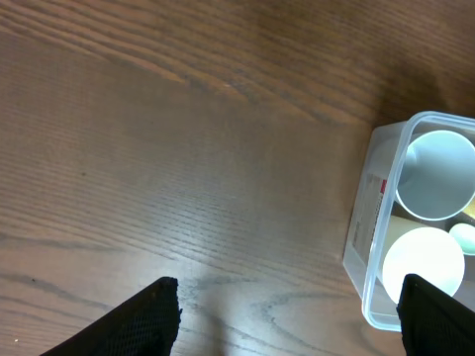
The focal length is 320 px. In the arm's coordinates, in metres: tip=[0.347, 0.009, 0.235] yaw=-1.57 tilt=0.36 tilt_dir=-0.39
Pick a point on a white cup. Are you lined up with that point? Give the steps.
White cup: pixel (439, 181)
Going straight down, the gripper lands at: (248, 180)
Offset right in the picture ~ 0.182 m
Offset up in the picture ~ 0.005 m
Picture right, in the arm's axes = (cos(yaw), sin(yaw)) = (cos(-1.57), sin(-1.57)) = (0.001, -1.000)
Picture up, in the arm's axes = (-sin(yaw), cos(yaw)) = (1.000, 0.001)
Move = offset right * picture right + offset up * picture up = 0.182 * (0.001, -1.000) + 0.005 * (1.000, 0.001) = (0.005, -0.182) m
Goal = tip + move = (0.347, 0.009) + (0.005, -0.182) = (0.352, -0.173) m
Distance to move = sqrt(0.005**2 + (-0.182)**2) = 0.182 m
Lined up (within 0.02 m)? 0.182 >= 0.02, so no
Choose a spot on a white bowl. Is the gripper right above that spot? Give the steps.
White bowl: pixel (426, 255)
Going straight down, the gripper lands at: (248, 180)
Offset right in the picture ~ 0.149 m
Offset up in the picture ~ -0.054 m
Picture right, in the arm's axes = (cos(yaw), sin(yaw)) = (cos(-1.57), sin(-1.57)) = (0.001, -1.000)
Picture up, in the arm's axes = (-sin(yaw), cos(yaw)) = (1.000, 0.001)
Move = offset right * picture right + offset up * picture up = 0.149 * (0.001, -1.000) + (-0.054) * (1.000, 0.001) = (-0.054, -0.149) m
Goal = tip + move = (0.347, 0.009) + (-0.054, -0.149) = (0.293, -0.140) m
Distance to move = sqrt((-0.054)**2 + (-0.149)**2) = 0.158 m
Lined up (within 0.02 m)? 0.158 >= 0.02, so no
